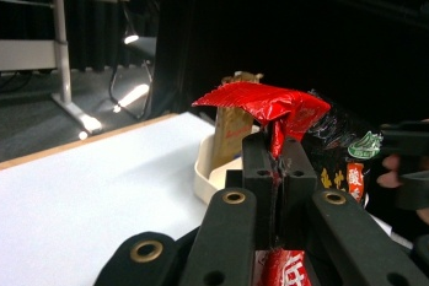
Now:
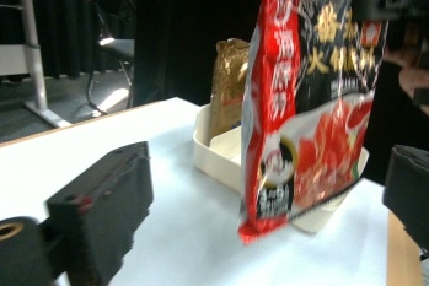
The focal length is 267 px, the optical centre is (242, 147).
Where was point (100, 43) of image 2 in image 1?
[124, 41]
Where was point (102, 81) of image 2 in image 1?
[125, 76]
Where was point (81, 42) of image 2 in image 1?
[107, 38]
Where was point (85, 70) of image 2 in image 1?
[110, 64]
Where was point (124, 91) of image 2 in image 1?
[145, 87]
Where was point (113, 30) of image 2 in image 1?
[138, 28]
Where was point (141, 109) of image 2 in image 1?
[153, 125]
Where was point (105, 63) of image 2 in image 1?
[129, 58]
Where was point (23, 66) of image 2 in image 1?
[52, 61]
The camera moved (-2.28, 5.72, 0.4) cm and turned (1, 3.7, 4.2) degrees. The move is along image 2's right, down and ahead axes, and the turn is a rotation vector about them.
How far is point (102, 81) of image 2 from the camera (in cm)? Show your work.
Match in image 1: (125, 76)
Lens distortion: small
With the camera's turn undone = (125, 76) rotated by (-1, -3.7, -4.2) degrees = (99, 88)
Shift in y = 88 - 81 = 7 px, too small to triangulate
Estimated depth ~ 223.6 cm
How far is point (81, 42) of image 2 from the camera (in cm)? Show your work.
Match in image 1: (107, 38)
Lens distortion: small
With the camera's turn undone = (107, 38) rotated by (-1, -3.7, -4.2) degrees = (78, 51)
Shift in y = 51 - 42 = 9 px, too small to triangulate
Estimated depth ~ 211.8 cm
